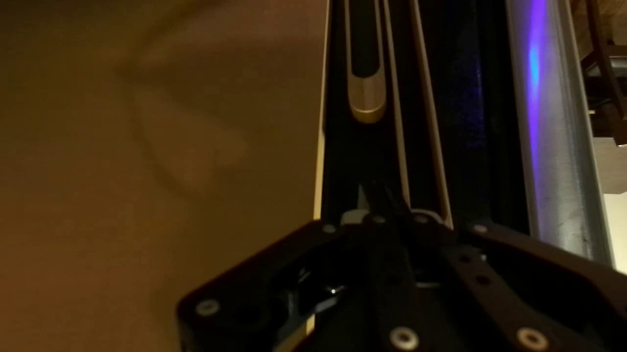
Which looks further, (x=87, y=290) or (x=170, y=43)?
(x=170, y=43)

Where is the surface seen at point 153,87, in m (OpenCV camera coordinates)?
(-0.120, -0.066, 0.265)

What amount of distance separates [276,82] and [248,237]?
10.9 centimetres

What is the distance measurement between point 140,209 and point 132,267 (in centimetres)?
3.7

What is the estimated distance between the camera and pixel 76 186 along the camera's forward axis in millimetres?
249

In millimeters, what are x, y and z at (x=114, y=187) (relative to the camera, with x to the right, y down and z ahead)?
(-137, 7, 245)

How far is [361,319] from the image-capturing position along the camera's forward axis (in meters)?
0.08

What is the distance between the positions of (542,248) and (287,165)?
0.504ft

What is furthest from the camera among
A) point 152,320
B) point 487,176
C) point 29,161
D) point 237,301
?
point 29,161

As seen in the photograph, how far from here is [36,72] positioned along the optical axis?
0.928ft

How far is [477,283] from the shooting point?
0.288 ft

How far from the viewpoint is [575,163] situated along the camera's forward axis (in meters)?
0.23

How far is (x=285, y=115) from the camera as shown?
244 mm

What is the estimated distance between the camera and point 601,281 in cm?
9.5

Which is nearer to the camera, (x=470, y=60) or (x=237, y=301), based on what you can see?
(x=237, y=301)

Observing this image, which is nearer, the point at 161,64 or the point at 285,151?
the point at 285,151

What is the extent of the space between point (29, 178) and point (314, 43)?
22.5 centimetres

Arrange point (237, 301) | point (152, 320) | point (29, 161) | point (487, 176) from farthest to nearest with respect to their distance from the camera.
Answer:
point (29, 161), point (487, 176), point (152, 320), point (237, 301)

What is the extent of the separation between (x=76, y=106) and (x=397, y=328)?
0.29 m

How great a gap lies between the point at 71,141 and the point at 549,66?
0.34 meters

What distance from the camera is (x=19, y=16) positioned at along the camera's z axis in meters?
0.30

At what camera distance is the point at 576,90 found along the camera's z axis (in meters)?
0.24

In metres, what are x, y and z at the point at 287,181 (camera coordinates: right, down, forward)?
(-0.018, 0.003, 0.229)
